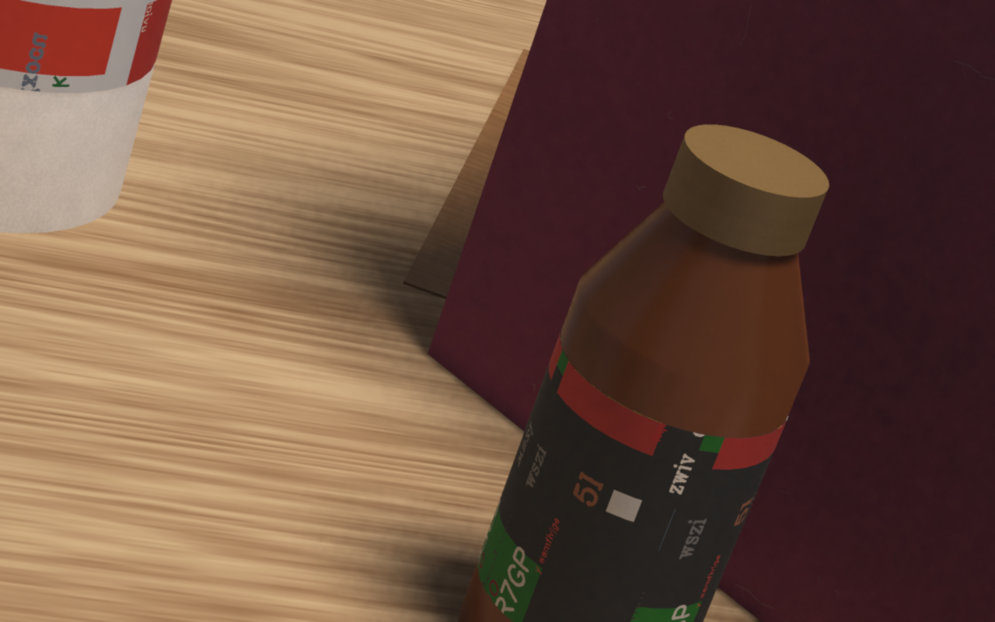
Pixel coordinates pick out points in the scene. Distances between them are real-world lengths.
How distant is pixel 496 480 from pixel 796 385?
11.9cm

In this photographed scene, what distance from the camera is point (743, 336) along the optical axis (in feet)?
1.583

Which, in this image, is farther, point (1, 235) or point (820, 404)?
point (1, 235)

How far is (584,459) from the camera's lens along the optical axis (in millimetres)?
495

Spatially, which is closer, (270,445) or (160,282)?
(270,445)

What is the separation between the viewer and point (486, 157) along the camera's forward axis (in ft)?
2.518

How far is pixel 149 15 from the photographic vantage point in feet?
2.052

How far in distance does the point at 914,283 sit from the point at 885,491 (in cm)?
4.7

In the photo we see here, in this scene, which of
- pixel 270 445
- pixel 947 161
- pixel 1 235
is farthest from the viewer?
pixel 1 235

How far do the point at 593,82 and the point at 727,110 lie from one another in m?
0.041

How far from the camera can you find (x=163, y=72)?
2.462 feet

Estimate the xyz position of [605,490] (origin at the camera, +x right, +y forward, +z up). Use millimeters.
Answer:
(22, 494, -36)

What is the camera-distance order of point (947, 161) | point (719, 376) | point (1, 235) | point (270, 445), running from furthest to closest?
1. point (1, 235)
2. point (270, 445)
3. point (947, 161)
4. point (719, 376)

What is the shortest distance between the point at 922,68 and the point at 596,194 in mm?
98

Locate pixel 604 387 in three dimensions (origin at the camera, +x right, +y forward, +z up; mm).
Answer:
(21, 489, -15)

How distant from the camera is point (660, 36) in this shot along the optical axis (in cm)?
57.4

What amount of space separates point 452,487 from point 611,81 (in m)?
0.103

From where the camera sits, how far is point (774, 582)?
1.866ft

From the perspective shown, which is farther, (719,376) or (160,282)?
(160,282)

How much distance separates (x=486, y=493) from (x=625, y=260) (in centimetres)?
11.3

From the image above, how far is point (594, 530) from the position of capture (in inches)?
19.61

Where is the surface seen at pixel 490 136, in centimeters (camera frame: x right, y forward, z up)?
(-0.2, 78.4, 5.5)

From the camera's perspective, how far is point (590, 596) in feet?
1.653
